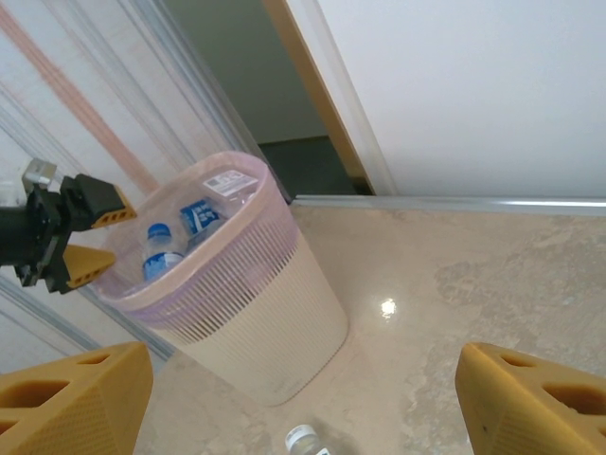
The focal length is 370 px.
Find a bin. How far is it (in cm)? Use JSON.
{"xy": [249, 305], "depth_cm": 44.3}
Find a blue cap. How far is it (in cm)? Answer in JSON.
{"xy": [156, 229], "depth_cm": 52.1}
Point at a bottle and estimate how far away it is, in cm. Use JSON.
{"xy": [161, 255], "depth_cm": 46.6}
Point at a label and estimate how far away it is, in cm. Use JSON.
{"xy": [225, 184], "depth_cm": 53.2}
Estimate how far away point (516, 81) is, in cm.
55.6
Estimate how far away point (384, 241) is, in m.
0.71
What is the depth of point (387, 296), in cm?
61.2
